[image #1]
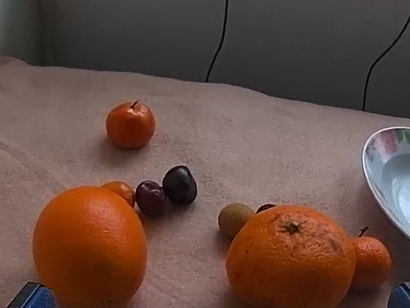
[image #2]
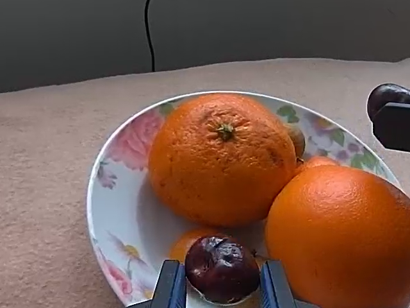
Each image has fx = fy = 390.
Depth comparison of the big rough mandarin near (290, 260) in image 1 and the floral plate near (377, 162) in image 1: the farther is the floral plate.
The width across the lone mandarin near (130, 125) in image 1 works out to 4.2 centimetres.
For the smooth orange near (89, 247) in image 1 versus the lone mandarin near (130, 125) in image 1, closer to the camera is the smooth orange.
